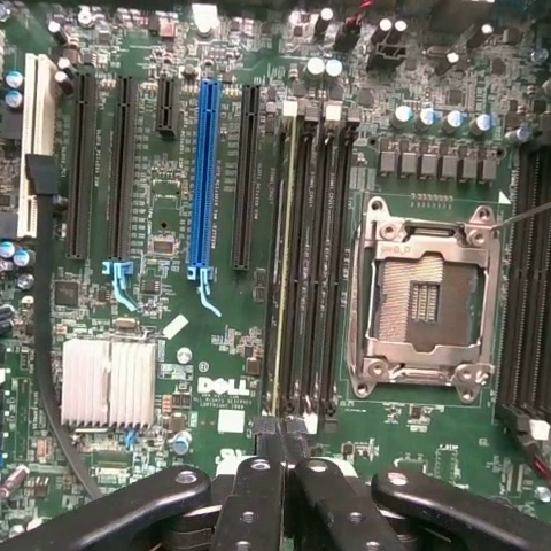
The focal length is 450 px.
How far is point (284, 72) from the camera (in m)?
0.228
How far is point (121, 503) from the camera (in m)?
0.089
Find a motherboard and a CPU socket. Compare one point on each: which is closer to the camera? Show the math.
Motherboard: pixel (290, 180), depth: about 20.3 cm
CPU socket: pixel (426, 307), depth: about 23.4 cm
Depths: 20.3 < 23.4
Closer: motherboard
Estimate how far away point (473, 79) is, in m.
0.231
